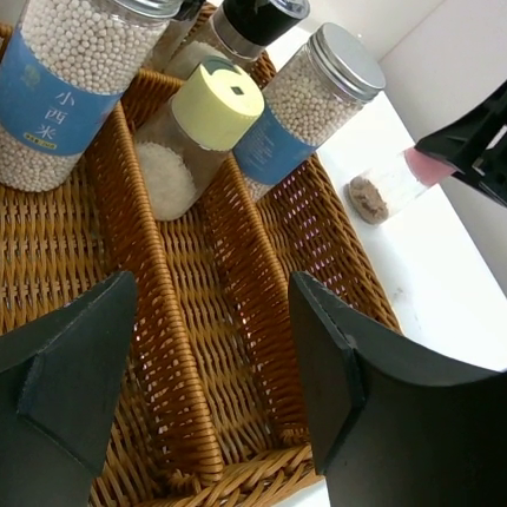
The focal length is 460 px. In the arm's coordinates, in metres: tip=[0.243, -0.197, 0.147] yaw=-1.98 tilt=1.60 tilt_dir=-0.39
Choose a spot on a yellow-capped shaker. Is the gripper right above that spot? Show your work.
Yellow-capped shaker: pixel (198, 136)
Going straight down, the gripper lands at: (66, 402)
Offset right in the image: about 0.016 m
Offset up in the image: about 0.133 m
Image right, in the arm's axes = (cos(yaw), sin(yaw)) = (cos(-1.98), sin(-1.98)) = (-0.398, -0.917)
Image up, in the arm's axes = (-sin(yaw), cos(yaw)) = (0.917, -0.398)
Move = offset right * image right + offset up * image up = 0.016 * (-0.398, -0.917) + 0.133 * (0.917, -0.398) = (0.116, -0.068) m
New position = tip + move = (0.243, -0.197) + (0.116, -0.068) = (0.359, -0.265) m
Distance to move = sqrt(0.116^2 + (-0.068)^2) = 0.134 m
Lined up (within 0.02 m)? 0.134 >= 0.02, so no
